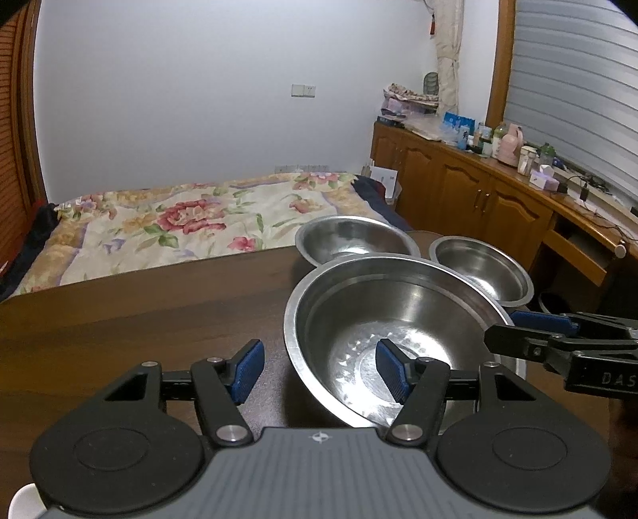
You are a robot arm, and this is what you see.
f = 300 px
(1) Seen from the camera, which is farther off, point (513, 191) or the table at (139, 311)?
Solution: Point (513, 191) is further.
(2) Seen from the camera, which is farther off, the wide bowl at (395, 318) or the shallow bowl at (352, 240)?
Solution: The shallow bowl is further.
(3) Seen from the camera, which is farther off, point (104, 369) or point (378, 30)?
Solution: Point (378, 30) is further.
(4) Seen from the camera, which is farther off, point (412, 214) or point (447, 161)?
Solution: Point (412, 214) is further.
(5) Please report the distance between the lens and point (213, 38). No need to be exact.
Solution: About 1.3 m from the camera.
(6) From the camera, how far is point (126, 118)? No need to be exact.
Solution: Somewhere near 1.4 m.
